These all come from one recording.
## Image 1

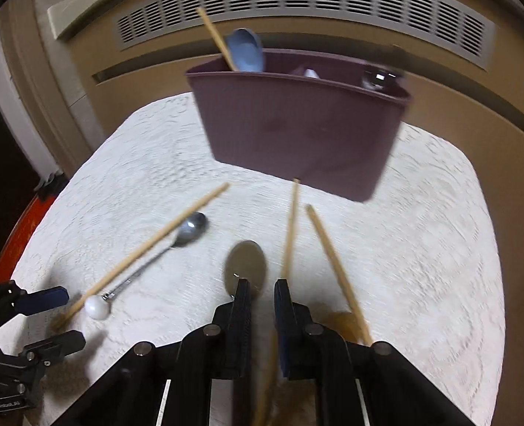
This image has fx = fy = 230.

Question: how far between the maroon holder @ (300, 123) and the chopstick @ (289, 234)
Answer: ~86 millimetres

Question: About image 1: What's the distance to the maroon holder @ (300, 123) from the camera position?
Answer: ~160 millimetres

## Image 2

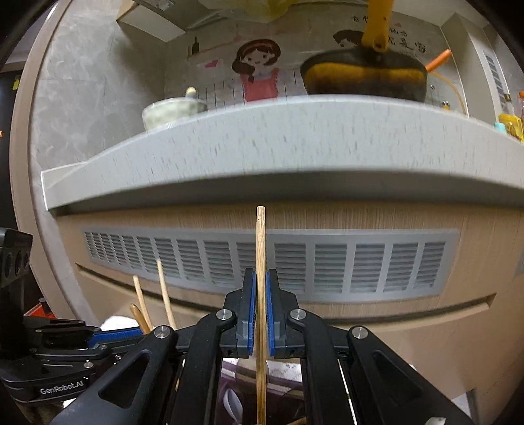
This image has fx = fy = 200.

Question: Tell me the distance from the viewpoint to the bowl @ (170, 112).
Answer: ~248 millimetres

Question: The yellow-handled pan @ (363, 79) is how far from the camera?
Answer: ~243 millimetres

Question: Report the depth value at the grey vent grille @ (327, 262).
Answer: ~178 millimetres

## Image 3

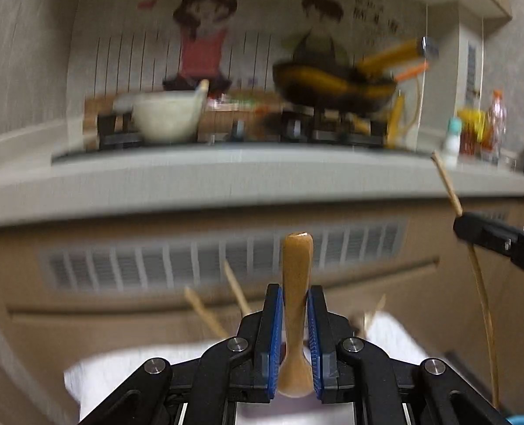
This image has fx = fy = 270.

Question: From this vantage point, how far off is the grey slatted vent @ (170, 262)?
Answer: ~336 millimetres

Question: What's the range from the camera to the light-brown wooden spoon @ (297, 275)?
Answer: ~117 millimetres

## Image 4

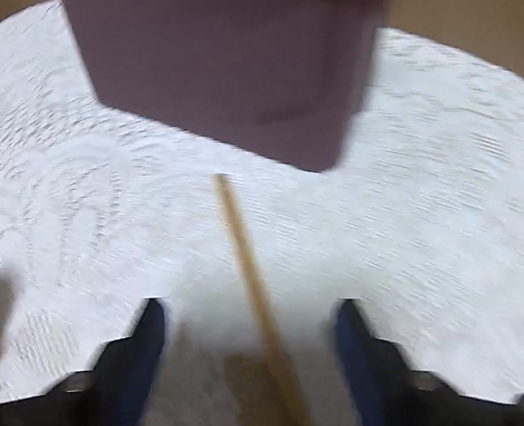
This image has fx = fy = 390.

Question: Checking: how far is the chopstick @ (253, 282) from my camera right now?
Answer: ~167 millimetres

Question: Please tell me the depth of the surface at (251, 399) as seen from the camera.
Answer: ~137 millimetres

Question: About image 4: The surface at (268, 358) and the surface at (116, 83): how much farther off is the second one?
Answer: ~71 millimetres

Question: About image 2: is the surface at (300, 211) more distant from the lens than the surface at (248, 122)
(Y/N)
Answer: Y

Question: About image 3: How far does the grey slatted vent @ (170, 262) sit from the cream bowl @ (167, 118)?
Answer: ~191 millimetres

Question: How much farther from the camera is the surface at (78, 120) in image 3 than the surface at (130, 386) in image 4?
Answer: 604 millimetres

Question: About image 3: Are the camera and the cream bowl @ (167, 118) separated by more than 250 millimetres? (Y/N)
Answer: Y

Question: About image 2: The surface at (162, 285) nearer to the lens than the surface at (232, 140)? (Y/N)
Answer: N

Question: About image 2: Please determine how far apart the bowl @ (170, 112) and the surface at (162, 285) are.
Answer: ~239 millimetres

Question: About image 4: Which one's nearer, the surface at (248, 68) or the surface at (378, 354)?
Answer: the surface at (378, 354)

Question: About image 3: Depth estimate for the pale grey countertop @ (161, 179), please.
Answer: ~272 millimetres

